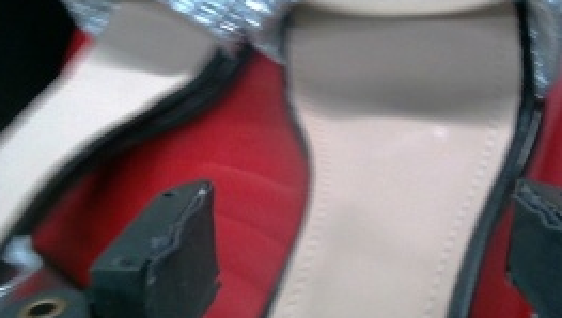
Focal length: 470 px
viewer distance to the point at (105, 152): 8 inches
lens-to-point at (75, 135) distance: 8 inches
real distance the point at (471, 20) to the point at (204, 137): 4 inches
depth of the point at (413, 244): 5 inches
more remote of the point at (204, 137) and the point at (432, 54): the point at (204, 137)
